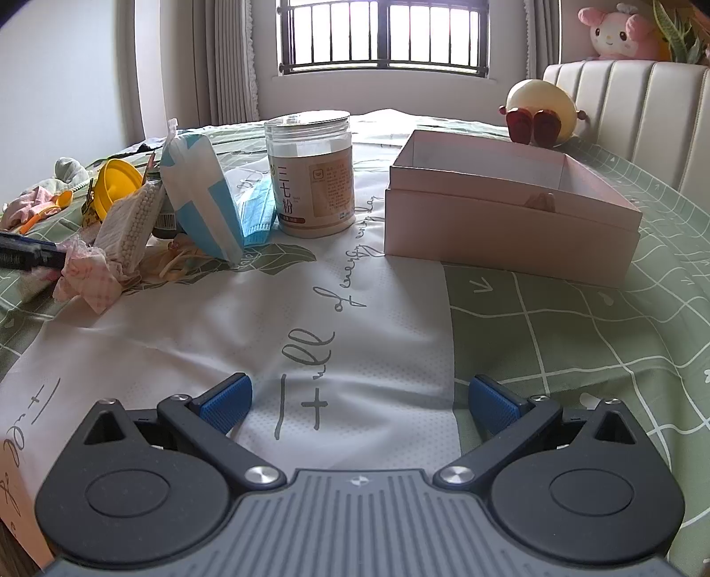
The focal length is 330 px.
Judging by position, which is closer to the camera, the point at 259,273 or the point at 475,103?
the point at 259,273

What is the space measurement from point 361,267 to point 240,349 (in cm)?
9.8

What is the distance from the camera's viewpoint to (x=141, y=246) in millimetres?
211

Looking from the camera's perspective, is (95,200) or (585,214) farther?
(95,200)

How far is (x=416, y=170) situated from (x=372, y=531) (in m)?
0.201

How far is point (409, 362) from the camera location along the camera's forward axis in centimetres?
15.3

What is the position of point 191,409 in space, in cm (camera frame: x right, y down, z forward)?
(-5.0, 3.2, 8.3)

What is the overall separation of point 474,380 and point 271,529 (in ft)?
0.348

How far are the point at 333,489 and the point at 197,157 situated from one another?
0.210 meters

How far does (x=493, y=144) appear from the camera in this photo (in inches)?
13.08

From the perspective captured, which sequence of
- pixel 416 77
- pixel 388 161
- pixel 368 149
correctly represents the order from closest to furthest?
pixel 388 161
pixel 368 149
pixel 416 77

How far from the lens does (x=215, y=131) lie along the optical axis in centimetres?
102.5

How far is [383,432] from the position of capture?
12.3 cm

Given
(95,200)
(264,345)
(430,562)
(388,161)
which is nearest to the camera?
(430,562)

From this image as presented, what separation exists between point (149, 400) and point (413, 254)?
0.189 m

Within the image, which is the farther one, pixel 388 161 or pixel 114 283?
pixel 388 161

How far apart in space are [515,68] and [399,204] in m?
2.146

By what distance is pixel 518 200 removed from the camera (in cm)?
19.3

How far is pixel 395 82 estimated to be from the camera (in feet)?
5.848

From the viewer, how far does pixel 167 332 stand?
168 millimetres

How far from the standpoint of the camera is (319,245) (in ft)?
0.809

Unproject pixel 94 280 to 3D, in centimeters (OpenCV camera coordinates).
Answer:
(-19.2, -1.3, 17.9)

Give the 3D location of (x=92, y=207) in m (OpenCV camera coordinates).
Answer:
(-0.306, -0.104, 0.270)
